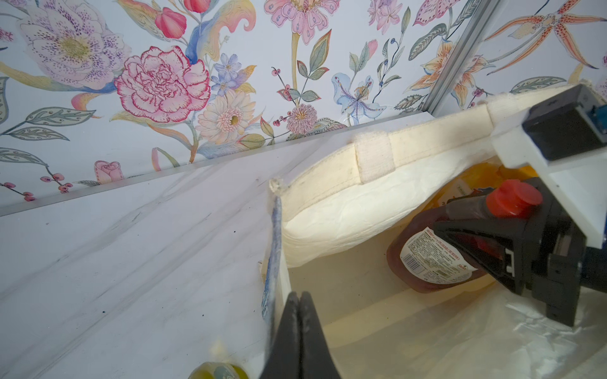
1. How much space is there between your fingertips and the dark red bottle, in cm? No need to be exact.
23 centimeters
